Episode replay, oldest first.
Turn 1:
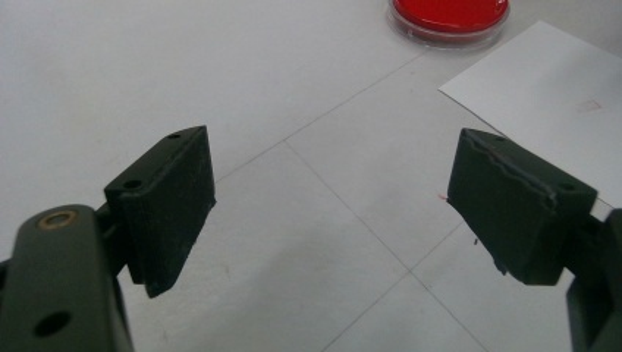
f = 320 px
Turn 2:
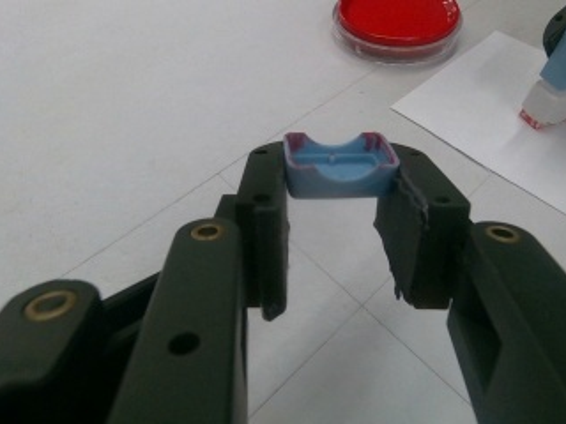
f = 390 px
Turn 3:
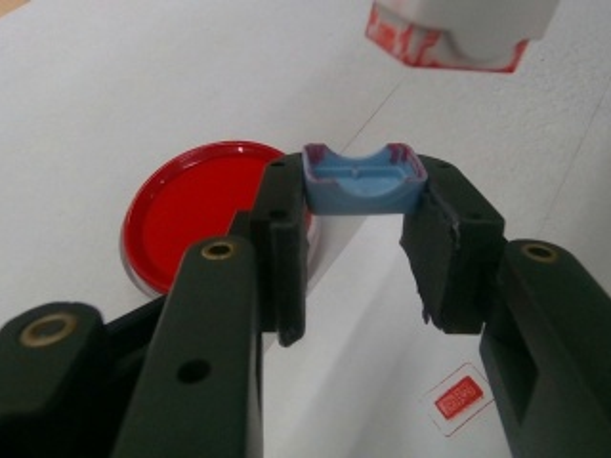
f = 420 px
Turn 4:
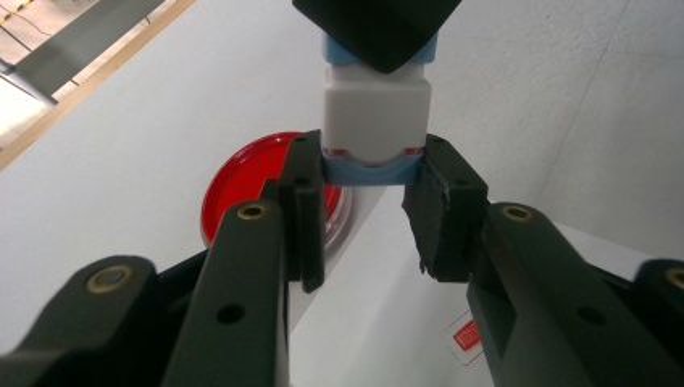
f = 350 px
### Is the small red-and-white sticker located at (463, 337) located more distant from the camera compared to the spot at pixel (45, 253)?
no

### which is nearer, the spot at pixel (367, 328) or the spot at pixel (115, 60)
the spot at pixel (367, 328)

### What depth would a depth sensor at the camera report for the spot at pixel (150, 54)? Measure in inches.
approx. 13.5 inches

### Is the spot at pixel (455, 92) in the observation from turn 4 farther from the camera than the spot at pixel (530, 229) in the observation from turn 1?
yes

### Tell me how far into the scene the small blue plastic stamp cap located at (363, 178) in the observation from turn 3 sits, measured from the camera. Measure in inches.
approx. 3.3 inches

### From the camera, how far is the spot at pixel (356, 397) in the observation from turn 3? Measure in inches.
approx. 5.3 inches

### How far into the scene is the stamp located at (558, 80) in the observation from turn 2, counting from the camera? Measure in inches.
approx. 6.5 inches

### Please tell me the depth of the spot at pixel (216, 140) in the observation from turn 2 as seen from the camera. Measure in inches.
approx. 7.9 inches

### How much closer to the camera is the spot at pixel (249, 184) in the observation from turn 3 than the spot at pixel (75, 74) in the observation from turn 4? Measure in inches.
45.5 inches

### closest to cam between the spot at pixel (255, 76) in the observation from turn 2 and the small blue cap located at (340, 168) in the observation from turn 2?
the small blue cap located at (340, 168) in the observation from turn 2

